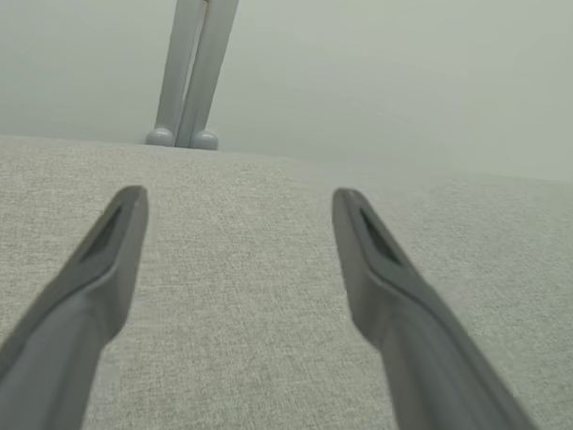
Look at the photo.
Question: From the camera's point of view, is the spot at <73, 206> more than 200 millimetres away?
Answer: yes

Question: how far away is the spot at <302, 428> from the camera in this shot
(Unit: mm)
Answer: 196

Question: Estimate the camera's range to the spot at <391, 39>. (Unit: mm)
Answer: 707

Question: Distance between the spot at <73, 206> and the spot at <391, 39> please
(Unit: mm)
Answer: 595

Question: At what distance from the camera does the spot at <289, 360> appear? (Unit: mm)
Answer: 220

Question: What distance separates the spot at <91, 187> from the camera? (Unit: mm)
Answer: 279

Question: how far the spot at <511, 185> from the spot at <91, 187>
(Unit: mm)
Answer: 443

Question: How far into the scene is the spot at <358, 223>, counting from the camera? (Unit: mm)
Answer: 92

